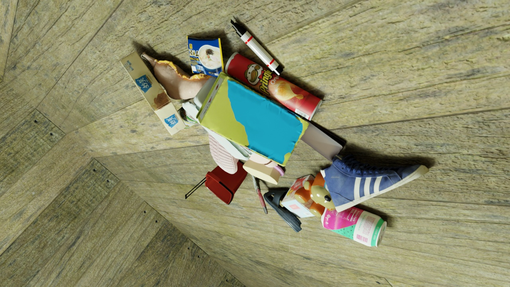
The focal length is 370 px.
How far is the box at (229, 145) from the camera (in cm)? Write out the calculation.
Edge pixels: (206, 81), (246, 160)
Physical size across the view ≈ 21.6 cm
Size in pixels = √((246 − 206)² + (160 − 81)²) = 89 px
Depth = focal length × physical size ÷ size in pixels = 370 × 21.6 ÷ 89 = 89.8 cm
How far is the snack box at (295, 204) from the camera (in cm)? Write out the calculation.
Edge pixels: (301, 176), (301, 218)
Physical size across the view ≈ 12.1 cm
Size in pixels = 218 − 176 = 42 px
Depth = focal length × physical size ÷ size in pixels = 370 × 12.1 ÷ 42 = 106.6 cm
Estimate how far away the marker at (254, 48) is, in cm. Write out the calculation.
Edge pixels: (230, 20), (280, 73)
Physical size across the view ≈ 14.8 cm
Size in pixels = √((280 − 230)² + (73 − 20)²) = 73 px
Depth = focal length × physical size ÷ size in pixels = 370 × 14.8 ÷ 73 = 75.0 cm
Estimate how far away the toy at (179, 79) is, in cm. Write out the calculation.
Edge pixels: (141, 55), (207, 80)
Physical size across the view ≈ 18.5 cm
Size in pixels = √((207 − 141)² + (80 − 55)²) = 71 px
Depth = focal length × physical size ÷ size in pixels = 370 × 18.5 ÷ 71 = 96.4 cm
